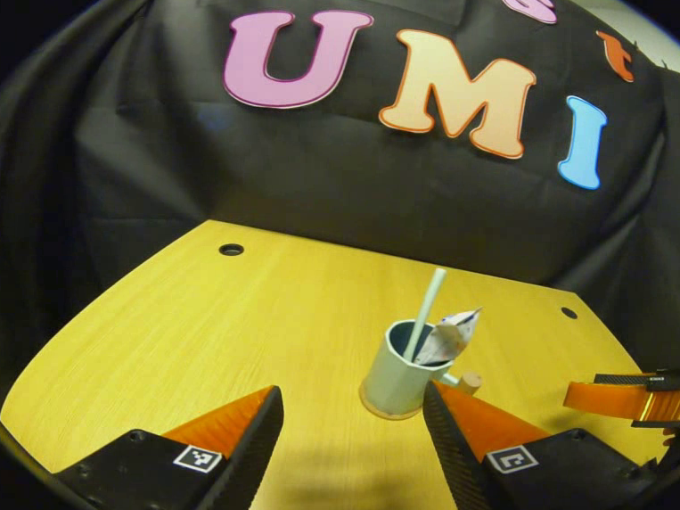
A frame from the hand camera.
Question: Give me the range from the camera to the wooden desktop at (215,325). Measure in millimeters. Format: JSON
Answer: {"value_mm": 356}

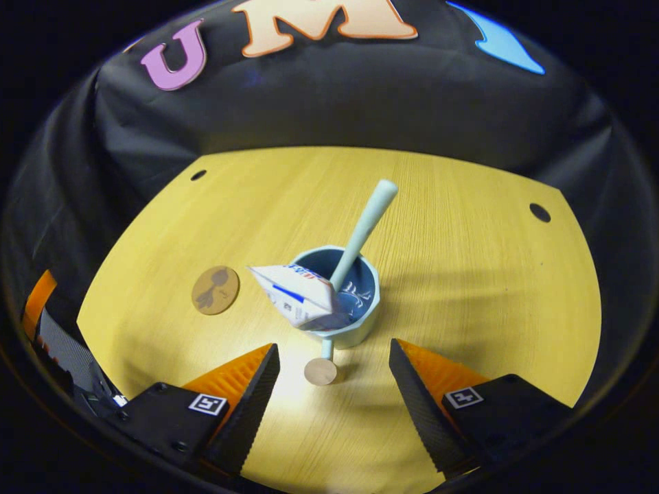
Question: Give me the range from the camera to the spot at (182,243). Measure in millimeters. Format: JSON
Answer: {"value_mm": 367}

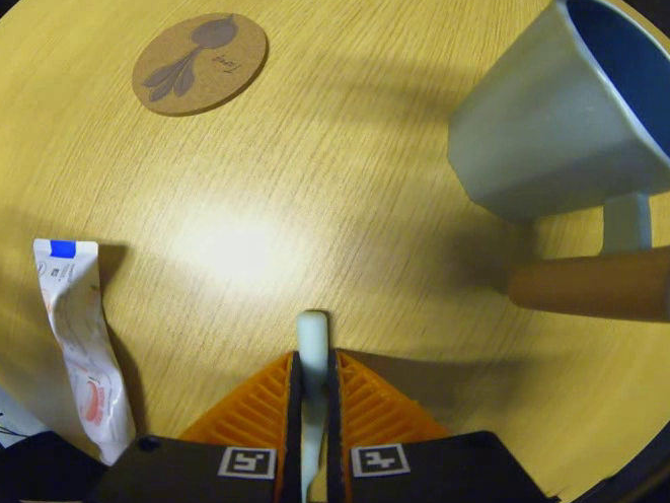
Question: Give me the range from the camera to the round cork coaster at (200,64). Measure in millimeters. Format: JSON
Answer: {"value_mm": 143}

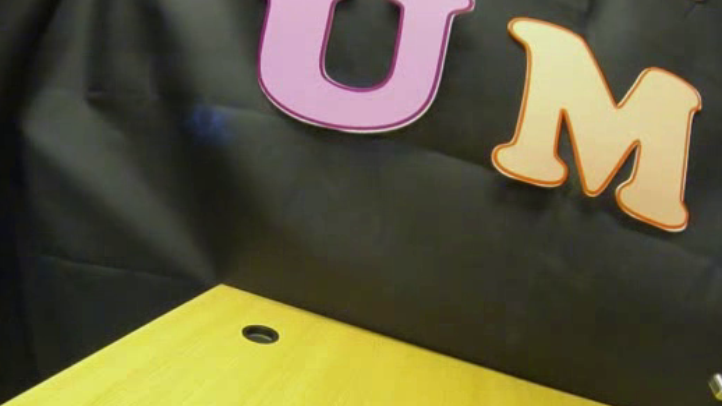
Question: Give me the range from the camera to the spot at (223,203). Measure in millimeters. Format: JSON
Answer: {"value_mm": 665}

